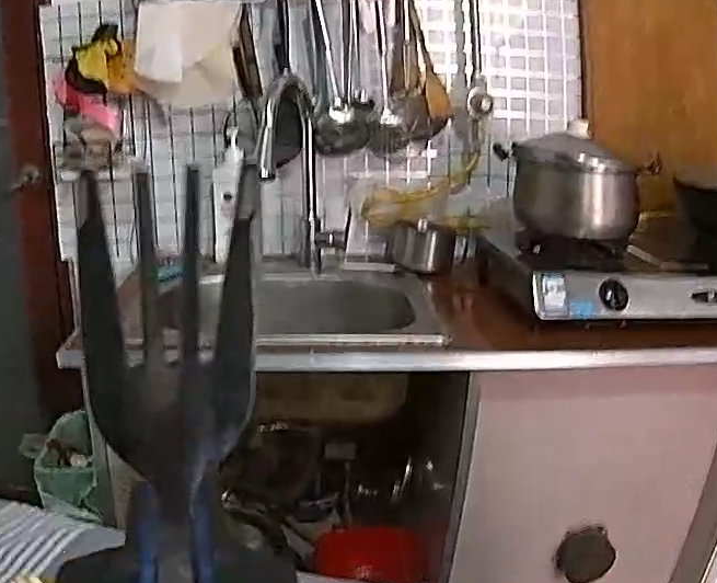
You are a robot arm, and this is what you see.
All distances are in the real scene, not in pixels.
| point-to-point distance the point at 637,473–the point at 715,423 | 0.18 meters |
| camera depth of the point at 693,461 | 1.14 meters |
| the point at 396,407 distance from the point at 693,461 | 0.60 meters |
| distance camera to the point at 396,407 | 1.11 meters |
| lens-to-point at 659,229 distance | 1.40 meters |
| the point at 541,18 distance from lens | 1.41 meters |
| distance camera to the point at 637,473 | 1.13 meters |
| the point at 312,56 depth value | 1.32 meters |
